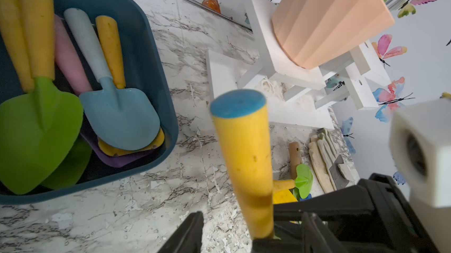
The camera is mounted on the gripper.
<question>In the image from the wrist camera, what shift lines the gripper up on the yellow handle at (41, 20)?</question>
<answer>left 23.0 centimetres / up 9.3 centimetres</answer>
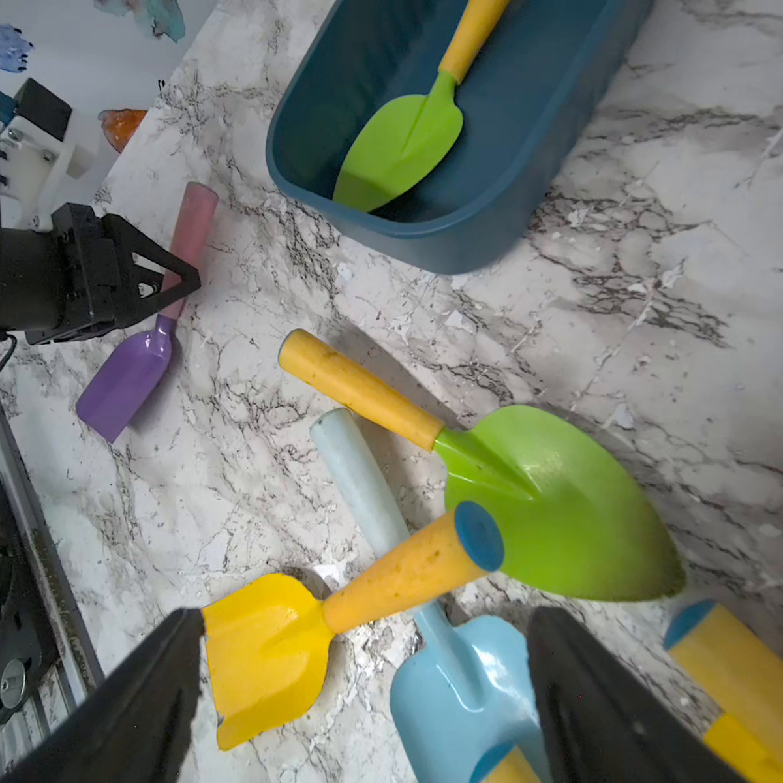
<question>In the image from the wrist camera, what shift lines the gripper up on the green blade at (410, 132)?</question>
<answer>right 3.4 centimetres / up 9.9 centimetres</answer>
